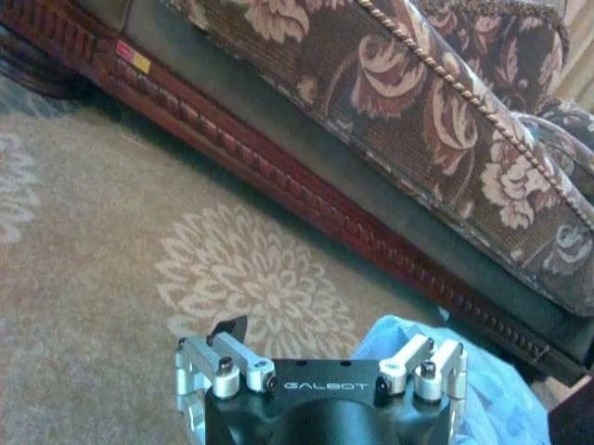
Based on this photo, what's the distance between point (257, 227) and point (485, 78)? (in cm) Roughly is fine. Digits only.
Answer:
106
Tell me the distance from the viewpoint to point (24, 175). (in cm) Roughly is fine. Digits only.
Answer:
45
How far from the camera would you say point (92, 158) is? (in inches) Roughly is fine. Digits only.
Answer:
22
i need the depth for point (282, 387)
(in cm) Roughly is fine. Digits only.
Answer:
12
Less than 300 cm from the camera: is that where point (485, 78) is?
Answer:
Yes
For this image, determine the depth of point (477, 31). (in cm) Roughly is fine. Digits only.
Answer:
115
